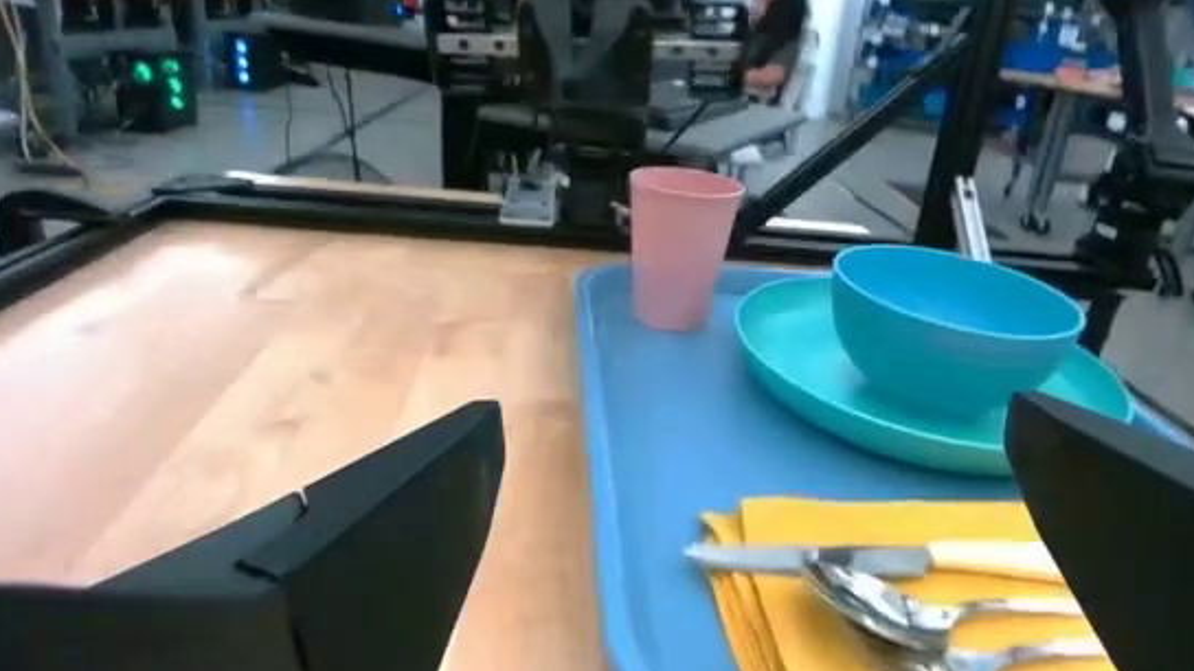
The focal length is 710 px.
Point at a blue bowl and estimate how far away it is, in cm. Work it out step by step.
Location: (958, 330)
Opposite edges: (833, 303), (1060, 363)
Apparent size = √((1060 - 833)² + (363 - 303)²) = 235 px
Physical size ≈ 13.5 cm
Distance from the camera = focal length × physical size / apparent size = 710 × 13.5 / 235 = 40.8 cm
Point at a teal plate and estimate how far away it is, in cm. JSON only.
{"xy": [789, 310], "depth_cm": 54.7}
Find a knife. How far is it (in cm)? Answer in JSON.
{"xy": [1012, 560], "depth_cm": 32.2}
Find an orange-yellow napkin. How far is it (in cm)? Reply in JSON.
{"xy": [793, 639], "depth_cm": 26.1}
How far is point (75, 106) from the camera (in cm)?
356.5
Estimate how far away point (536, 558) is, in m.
0.309
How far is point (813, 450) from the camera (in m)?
0.411
